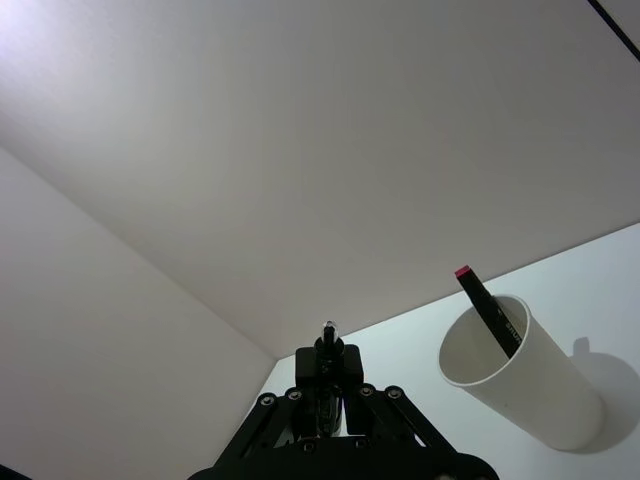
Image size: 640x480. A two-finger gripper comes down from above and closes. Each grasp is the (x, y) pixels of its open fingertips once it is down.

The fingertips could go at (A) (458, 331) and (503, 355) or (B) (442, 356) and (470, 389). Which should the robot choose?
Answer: A

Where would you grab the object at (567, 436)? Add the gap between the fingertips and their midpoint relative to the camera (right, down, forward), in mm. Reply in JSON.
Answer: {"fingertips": [[445, 321], [502, 280]], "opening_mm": 64, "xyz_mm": [141, 56, 358]}

